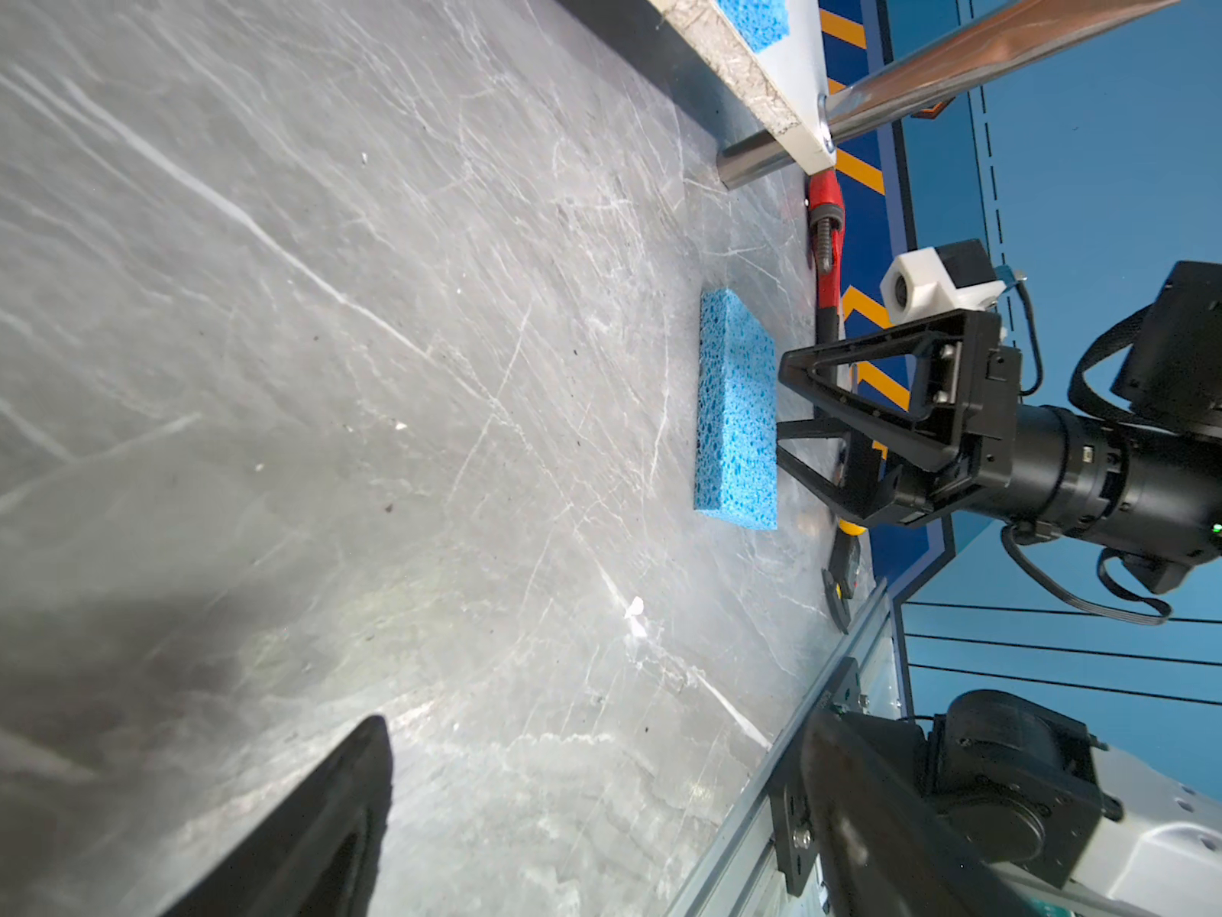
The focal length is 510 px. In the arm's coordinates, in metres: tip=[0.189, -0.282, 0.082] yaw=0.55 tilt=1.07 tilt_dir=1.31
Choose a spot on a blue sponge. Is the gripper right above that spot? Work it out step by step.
Blue sponge: pixel (738, 348)
Where the gripper would land: (399, 686)
Offset right in the picture: about 0.190 m
Offset up in the picture: about 0.140 m
Picture right, in the arm's axes = (cos(yaw), sin(yaw)) = (cos(0.55), sin(0.55)) = (0.853, 0.523)
Picture up, in the arm's axes = (-sin(yaw), cos(yaw)) = (-0.523, 0.853)
Move = offset right * picture right + offset up * picture up = 0.190 * (0.853, 0.523) + 0.140 * (-0.523, 0.853) = (0.089, 0.219) m
Target = tip + move = (0.189, -0.282) + (0.089, 0.219) = (0.278, -0.063) m
Distance to move = sqrt(0.089^2 + 0.219^2) = 0.236 m
Lined up (within 0.02 m)? 0.236 >= 0.02, so no
